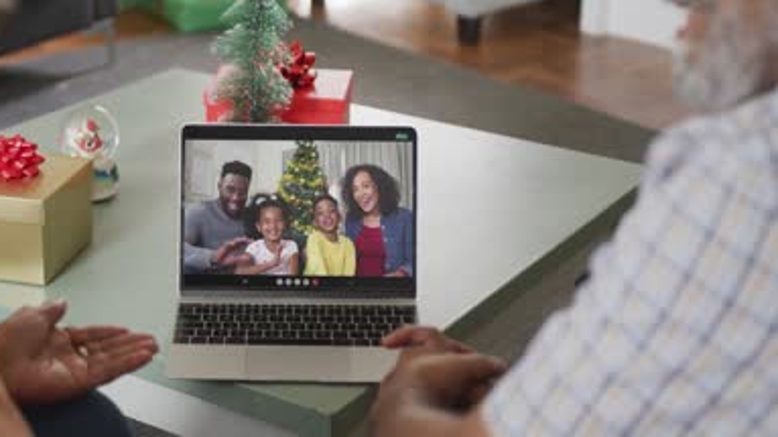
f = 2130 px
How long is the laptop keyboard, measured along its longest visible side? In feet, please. 0.9
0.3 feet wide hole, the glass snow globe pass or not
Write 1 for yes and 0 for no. 1
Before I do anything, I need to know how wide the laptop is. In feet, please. 1.0
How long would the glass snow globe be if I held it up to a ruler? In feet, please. 0.4
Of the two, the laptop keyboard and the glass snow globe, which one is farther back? glass snow globe
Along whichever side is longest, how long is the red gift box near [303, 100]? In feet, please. 0.7
